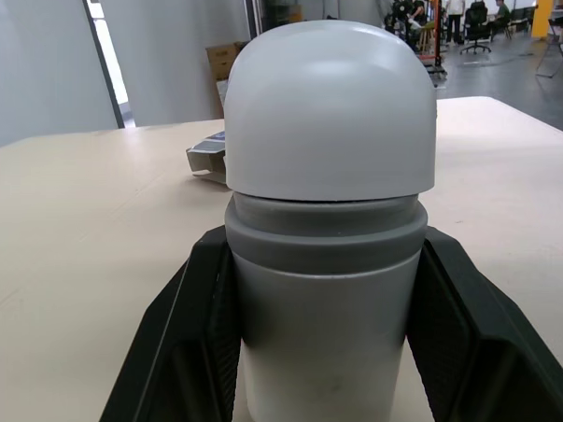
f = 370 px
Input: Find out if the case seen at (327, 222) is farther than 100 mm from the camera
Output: No.
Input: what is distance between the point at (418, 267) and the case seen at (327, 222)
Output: About 26 mm.
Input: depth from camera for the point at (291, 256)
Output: About 65 mm.
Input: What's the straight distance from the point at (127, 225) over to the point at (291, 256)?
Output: About 262 mm.
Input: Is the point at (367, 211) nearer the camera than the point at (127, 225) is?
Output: Yes.
